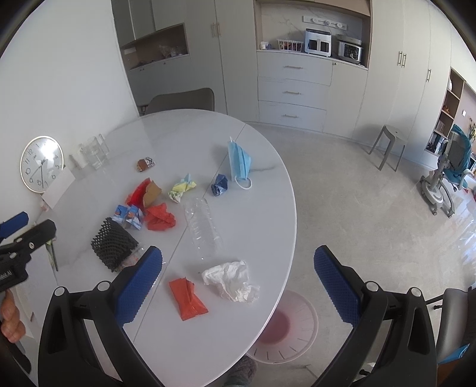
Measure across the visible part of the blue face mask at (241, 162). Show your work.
True span: about 5.7 cm
Edge pixels: (230, 164), (250, 161)
Span in pixels = sqrt((250 - 230)^2 + (164 - 161)^2) = 20 px
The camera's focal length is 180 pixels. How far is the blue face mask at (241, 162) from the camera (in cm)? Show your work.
Depth = focal length * true span / span in pixels = 180 * 5.7 / 20 = 51.3 cm
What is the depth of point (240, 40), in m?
1.385
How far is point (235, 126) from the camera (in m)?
0.705
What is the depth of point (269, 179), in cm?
49.4
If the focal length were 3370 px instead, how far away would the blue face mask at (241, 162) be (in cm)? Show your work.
Depth = focal length * true span / span in pixels = 3370 * 5.7 / 20 = 960.5 cm
